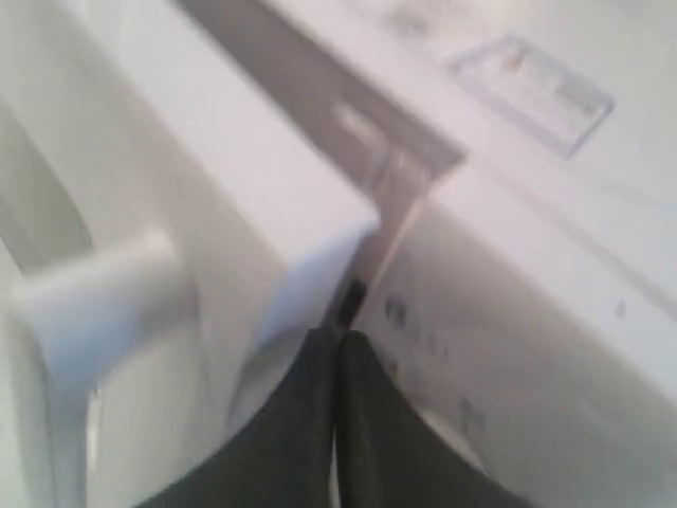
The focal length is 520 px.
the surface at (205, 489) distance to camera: 6.2cm
